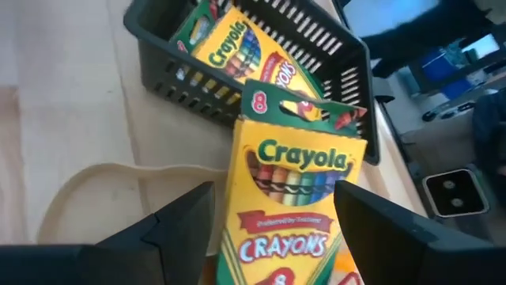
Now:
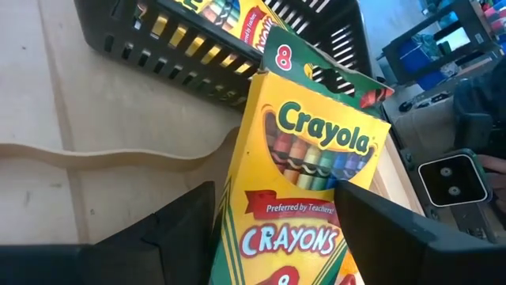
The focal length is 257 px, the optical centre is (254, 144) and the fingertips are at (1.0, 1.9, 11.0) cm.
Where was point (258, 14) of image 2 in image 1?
[277, 58]
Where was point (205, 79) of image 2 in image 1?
[228, 114]
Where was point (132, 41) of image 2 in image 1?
[176, 86]
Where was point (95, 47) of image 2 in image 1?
[147, 87]
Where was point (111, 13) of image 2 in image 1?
[165, 69]
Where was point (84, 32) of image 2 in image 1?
[141, 76]
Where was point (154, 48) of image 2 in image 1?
[192, 92]
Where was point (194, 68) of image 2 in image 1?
[219, 106]
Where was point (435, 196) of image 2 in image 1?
[439, 207]
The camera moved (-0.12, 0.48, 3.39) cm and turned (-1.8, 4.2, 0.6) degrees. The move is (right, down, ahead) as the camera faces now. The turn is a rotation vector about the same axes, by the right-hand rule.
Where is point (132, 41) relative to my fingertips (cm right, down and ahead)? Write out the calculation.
Match in image 1: (176, 86)
Lens distortion: small
Without the rotation = (176, 86) rotated by (1.8, -4.2, -0.6) degrees = (154, 77)
Shift in y = 77 - 41 = 36 px
Pixels from centre = 77 - 144 = -67 px
Depth = (focal length * move down - pixels from centre * move ahead) / shift = (257 * 0.48 - (-67) * 3.39) / 36 = (123.36 - (-227.13)) / 36 = 350.49 / 36 = 9.7 cm
Right of the camera = (x - centre x) * depth / focal length = (132 - 254) * 9.7 / 257 = -4.6 cm
Down from the camera = (y - centre y) * depth / focal length = (41 - 144) * 9.7 / 257 = -3.9 cm
Offset = (right, down, depth) - fingertips = (-4.6, -3.9, 9.7) - (1.0, 1.9, 11.0) = (-5.6, -5.8, -1.3) cm
Is that point where the fingertips would close? no
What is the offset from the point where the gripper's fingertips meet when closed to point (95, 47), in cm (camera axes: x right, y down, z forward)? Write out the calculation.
Match in image 1: (147, 87)
Lens distortion: small
Without the rotation = (147, 87) rotated by (1.8, -4.2, -0.6) degrees = (123, 78)
Shift in y = 78 - 47 = 31 px
Pixels from centre = 78 - 144 = -66 px
Depth = (focal length * move down - pixels from centre * move ahead) / shift = (257 * 0.48 - (-66) * 3.39) / 31 = (123.36 - (-223.74)) / 31 = 347.1 / 31 = 11.2 cm
Right of the camera = (x - centre x) * depth / focal length = (95 - 254) * 11.2 / 257 = -6.9 cm
Down from the camera = (y - centre y) * depth / focal length = (47 - 144) * 11.2 / 257 = -4.2 cm
Offset = (right, down, depth) - fingertips = (-6.9, -4.2, 11.2) - (1.0, 1.9, 11.0) = (-7.9, -6.1, 0.2) cm
Is that point where the fingertips would close? no
